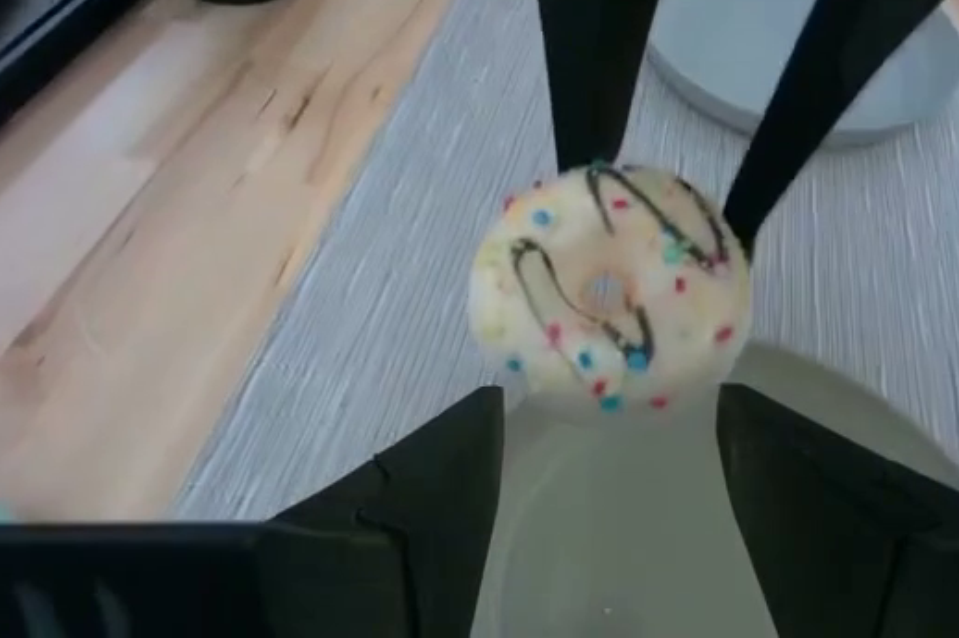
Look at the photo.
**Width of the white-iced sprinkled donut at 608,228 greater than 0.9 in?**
yep

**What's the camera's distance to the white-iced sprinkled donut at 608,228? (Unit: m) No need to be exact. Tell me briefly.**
The camera sees the white-iced sprinkled donut at 608,228 at a depth of 0.10 m.

